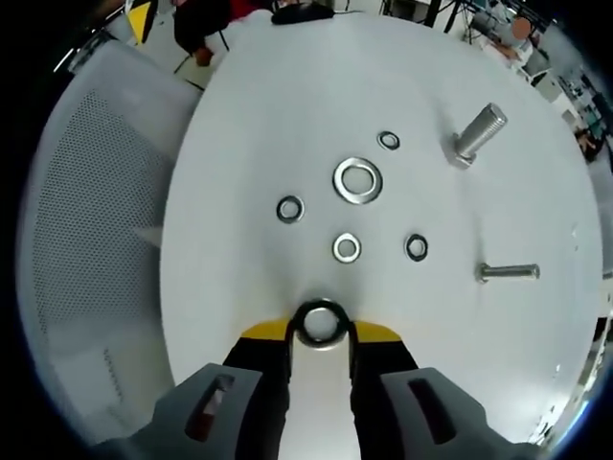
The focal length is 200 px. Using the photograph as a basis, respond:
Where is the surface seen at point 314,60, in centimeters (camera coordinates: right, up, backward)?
(0.1, 19.2, -16.4)

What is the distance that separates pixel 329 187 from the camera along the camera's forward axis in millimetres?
135

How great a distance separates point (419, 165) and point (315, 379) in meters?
0.173

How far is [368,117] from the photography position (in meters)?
0.145

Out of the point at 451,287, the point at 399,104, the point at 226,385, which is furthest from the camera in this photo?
the point at 399,104

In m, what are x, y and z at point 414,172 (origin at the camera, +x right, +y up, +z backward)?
(0.076, 0.047, -0.134)

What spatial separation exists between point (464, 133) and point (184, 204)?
0.746ft

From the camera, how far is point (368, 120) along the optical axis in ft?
0.474

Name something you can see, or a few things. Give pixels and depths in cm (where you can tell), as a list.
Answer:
- large bolt (480, 134)
- mesh chair (96, 240)
- thin small bolt (507, 272)
- large washer (357, 181): 13.4 cm

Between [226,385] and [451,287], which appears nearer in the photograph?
[226,385]

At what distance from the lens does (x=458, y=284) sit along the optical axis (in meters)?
0.118

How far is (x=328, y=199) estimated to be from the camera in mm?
133

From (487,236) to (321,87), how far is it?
0.644ft

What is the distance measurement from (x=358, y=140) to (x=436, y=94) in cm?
12.7

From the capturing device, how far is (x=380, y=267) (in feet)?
0.406

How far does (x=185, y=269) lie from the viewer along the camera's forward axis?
130 mm

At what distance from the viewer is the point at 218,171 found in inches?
5.61

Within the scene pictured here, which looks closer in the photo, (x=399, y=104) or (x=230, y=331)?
(x=230, y=331)
